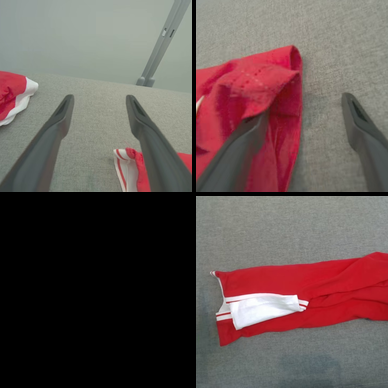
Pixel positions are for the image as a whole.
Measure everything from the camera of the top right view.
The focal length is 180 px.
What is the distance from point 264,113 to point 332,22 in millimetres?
82

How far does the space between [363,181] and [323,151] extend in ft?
0.08

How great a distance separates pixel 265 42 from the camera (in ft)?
0.49

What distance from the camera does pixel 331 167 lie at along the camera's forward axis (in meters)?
0.09

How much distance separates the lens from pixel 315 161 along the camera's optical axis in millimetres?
97

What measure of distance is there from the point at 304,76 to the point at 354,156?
0.186ft

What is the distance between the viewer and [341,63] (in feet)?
0.36

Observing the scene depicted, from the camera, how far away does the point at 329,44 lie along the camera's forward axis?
0.394ft

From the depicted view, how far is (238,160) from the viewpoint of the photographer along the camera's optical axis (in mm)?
71

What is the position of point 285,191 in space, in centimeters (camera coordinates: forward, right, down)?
(9.7, -0.3, 5.0)

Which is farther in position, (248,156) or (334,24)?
(334,24)

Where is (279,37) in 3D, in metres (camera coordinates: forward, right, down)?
(0.144, -0.010, -0.047)

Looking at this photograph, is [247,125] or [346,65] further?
[346,65]

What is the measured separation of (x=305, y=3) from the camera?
5.82 inches

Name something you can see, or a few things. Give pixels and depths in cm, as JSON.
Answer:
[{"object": "red hem", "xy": [285, 74], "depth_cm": 9.5}]

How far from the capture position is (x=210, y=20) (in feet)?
0.71

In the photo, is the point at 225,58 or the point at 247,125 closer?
the point at 247,125

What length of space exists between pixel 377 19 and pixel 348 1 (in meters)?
0.03
